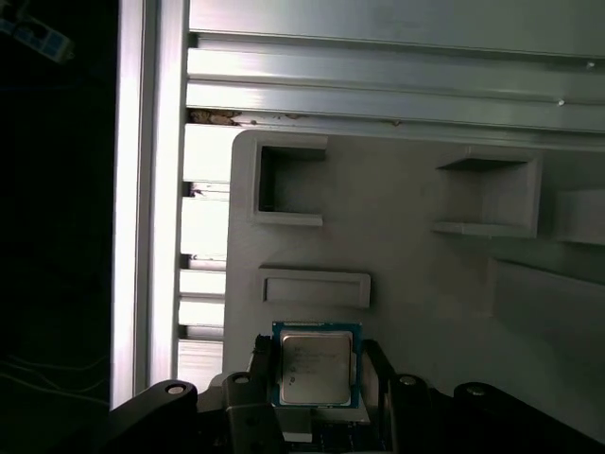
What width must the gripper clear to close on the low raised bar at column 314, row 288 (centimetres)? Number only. 1.8
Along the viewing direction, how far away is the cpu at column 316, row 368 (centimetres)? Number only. 15.5
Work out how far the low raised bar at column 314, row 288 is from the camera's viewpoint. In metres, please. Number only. 0.192
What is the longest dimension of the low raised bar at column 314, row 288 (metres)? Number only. 0.056
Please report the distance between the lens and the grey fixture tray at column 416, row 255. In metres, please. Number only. 0.200
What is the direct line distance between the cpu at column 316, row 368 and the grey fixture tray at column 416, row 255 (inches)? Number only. 3.3
